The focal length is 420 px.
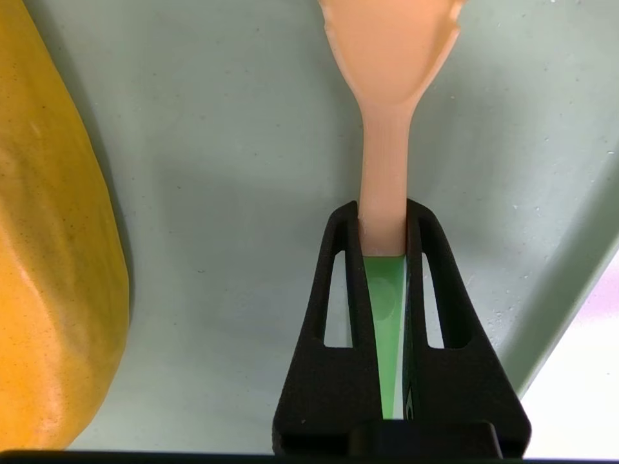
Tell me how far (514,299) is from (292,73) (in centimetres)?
10.0

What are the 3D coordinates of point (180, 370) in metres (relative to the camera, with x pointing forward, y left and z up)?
(0.154, 0.046, -0.050)

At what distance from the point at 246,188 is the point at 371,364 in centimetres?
6.3

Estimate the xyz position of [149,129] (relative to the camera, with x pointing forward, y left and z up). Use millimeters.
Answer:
(120, 44, 29)

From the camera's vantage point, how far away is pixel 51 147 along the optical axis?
101mm

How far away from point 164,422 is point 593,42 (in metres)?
0.189

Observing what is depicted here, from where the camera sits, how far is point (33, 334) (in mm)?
104

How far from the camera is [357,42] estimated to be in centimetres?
11.2

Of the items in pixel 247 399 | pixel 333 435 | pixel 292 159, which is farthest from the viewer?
pixel 247 399

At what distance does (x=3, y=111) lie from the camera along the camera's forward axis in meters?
0.091

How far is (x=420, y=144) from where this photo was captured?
0.382 feet

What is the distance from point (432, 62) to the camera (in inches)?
4.43

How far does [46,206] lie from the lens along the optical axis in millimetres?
100

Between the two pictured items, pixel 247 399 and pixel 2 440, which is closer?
pixel 2 440

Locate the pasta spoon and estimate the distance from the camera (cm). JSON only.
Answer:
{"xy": [384, 155], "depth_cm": 12.5}

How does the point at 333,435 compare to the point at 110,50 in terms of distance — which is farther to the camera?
the point at 110,50

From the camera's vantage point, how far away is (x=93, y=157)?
11.7 cm

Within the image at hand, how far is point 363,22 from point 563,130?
0.207 feet
